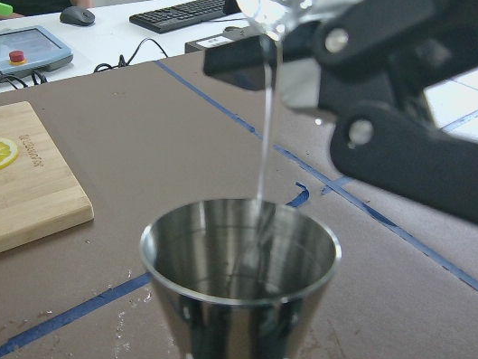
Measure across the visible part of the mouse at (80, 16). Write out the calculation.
Physical span ≈ 9.4 cm
Edge pixels: (61, 12), (94, 19)
Apparent span = sqrt((94 - 61)^2 + (19 - 12)^2) = 34 px
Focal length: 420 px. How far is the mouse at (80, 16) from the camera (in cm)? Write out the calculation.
Distance = focal length * physical span / apparent span = 420 * 9.4 / 34 = 116.1 cm
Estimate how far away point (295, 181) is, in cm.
46.0
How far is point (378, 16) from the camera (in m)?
0.12
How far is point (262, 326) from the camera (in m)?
0.17
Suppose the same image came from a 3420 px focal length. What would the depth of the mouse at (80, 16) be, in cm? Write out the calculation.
Distance = focal length * physical span / apparent span = 3420 * 9.4 / 34 = 945.5 cm
